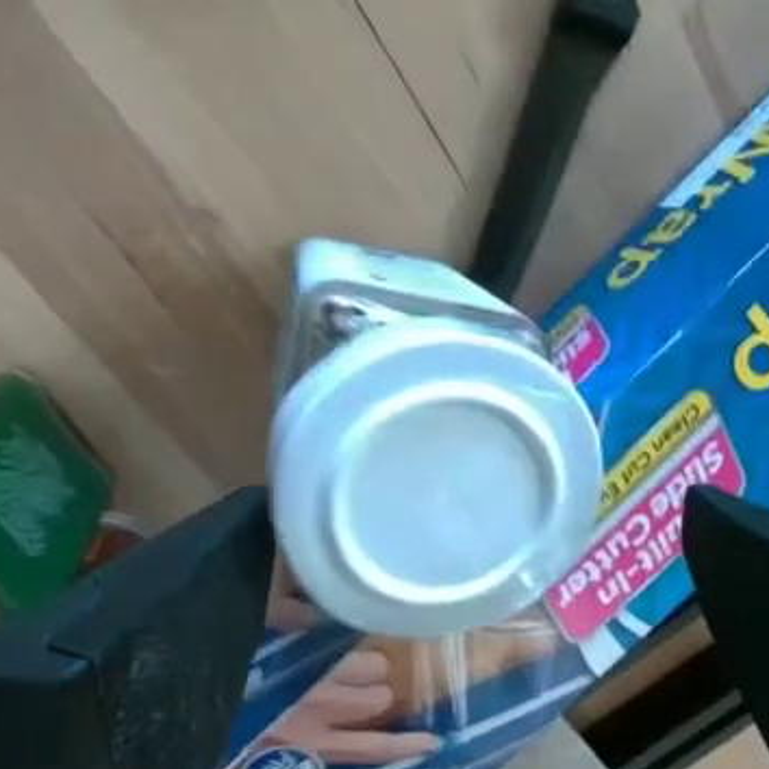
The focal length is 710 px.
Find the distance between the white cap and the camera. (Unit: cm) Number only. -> 9.2
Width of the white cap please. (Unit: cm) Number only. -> 4.5
